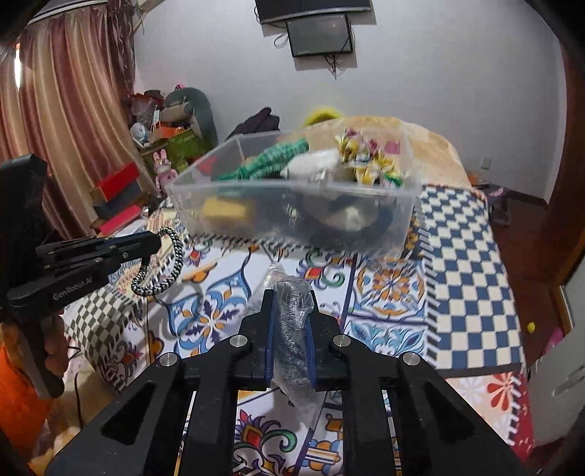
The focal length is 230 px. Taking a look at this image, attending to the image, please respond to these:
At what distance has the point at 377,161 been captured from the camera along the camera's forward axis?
0.199 m

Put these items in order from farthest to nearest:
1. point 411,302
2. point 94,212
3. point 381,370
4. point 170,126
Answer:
point 170,126 > point 94,212 > point 411,302 > point 381,370

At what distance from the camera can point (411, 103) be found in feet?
3.659

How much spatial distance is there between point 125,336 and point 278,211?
0.203m

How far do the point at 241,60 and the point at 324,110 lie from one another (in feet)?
2.388

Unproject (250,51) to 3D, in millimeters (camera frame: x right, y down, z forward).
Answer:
(-251, -1358, 1163)

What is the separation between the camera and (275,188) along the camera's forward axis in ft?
0.583

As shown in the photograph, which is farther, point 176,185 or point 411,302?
point 176,185

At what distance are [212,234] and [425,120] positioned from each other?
159.3 cm

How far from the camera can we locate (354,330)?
148 mm

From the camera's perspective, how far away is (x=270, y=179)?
0.241 meters

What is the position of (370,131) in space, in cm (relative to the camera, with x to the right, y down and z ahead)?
(10.9, -14.2, 24.9)

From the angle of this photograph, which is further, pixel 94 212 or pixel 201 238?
pixel 94 212

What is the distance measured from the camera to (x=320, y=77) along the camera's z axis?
47.32 inches

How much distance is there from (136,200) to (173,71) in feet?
4.256

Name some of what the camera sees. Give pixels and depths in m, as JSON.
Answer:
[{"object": "bagged grey knit", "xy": [290, 329], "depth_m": 0.104}]

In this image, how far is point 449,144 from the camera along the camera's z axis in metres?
0.616

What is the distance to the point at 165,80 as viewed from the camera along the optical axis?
4.650 ft
